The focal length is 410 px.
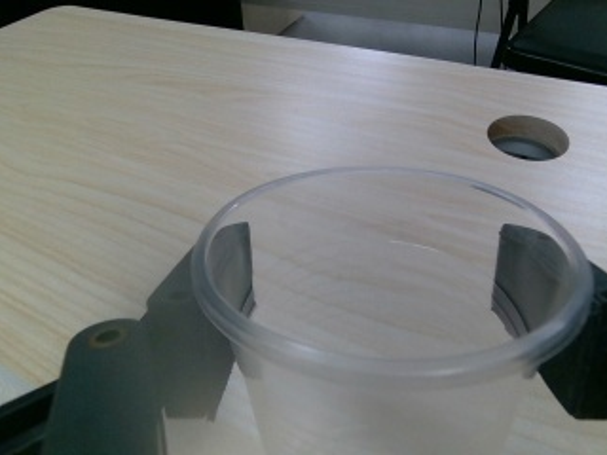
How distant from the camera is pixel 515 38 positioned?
0.835 metres

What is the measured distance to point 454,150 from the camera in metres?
0.249

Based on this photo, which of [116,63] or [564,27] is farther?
[564,27]

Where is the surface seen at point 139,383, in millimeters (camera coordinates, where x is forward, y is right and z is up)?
(59, -23, -22)

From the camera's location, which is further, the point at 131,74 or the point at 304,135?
the point at 131,74

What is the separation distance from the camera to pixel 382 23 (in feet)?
4.672

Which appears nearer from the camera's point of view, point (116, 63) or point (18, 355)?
point (18, 355)

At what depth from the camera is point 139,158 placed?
0.279 m

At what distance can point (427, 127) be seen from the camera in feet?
0.880

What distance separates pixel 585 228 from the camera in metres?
0.196

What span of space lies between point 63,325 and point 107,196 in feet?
0.287

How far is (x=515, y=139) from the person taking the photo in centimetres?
27.0

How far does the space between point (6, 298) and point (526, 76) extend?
35.7 centimetres

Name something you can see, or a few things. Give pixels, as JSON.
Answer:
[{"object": "single clear cup", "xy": [393, 313]}]

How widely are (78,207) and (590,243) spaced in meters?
0.279

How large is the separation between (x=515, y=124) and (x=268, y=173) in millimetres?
170

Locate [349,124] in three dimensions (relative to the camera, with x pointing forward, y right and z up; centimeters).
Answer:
(28.1, 3.2, 7.1)

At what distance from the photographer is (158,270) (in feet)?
0.692
